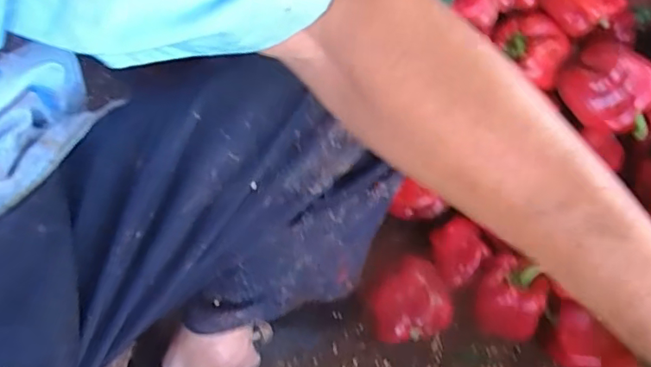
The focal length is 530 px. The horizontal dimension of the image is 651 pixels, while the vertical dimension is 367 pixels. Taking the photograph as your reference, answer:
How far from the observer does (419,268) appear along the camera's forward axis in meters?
0.65

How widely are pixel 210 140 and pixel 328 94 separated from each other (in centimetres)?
14.8

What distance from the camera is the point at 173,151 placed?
0.42m

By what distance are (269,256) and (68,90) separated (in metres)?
0.25

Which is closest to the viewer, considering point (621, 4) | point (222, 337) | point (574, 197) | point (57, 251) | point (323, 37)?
point (574, 197)

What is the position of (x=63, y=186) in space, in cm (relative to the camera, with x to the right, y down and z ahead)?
(-19.7, 0.2, 41.4)

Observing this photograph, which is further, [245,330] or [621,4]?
[621,4]

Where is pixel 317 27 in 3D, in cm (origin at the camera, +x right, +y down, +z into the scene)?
(-0.4, -7.7, 25.9)

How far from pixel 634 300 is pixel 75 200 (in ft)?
1.23

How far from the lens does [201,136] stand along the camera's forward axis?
16.14 inches

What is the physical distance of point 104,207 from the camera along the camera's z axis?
41.6 centimetres

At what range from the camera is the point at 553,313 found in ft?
2.24

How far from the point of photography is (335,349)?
680 millimetres

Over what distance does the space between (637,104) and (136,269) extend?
600 millimetres

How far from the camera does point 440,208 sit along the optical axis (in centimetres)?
71.2

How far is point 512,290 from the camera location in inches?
24.29

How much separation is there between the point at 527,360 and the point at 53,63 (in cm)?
63.6

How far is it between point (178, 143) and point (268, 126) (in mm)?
77

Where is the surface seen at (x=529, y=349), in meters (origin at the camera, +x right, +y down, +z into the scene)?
(0.267, 0.216, 0.678)

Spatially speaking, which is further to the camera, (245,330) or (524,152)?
(245,330)

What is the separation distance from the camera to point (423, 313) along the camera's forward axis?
621mm

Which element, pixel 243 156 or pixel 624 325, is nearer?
pixel 624 325

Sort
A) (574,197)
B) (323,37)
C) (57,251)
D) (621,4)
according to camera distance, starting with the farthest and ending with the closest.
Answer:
1. (621,4)
2. (57,251)
3. (323,37)
4. (574,197)
